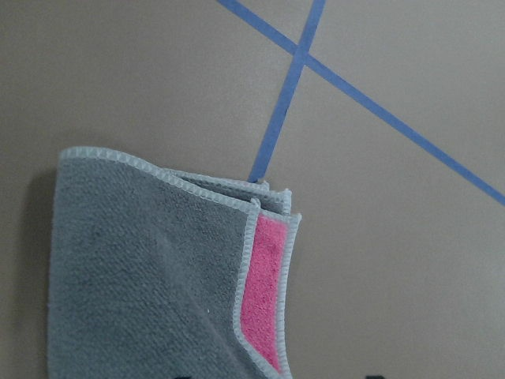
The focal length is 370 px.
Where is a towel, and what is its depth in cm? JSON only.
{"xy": [166, 309], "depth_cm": 17.7}
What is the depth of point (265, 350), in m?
0.207
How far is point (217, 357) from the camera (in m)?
0.183
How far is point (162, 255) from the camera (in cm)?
18.6
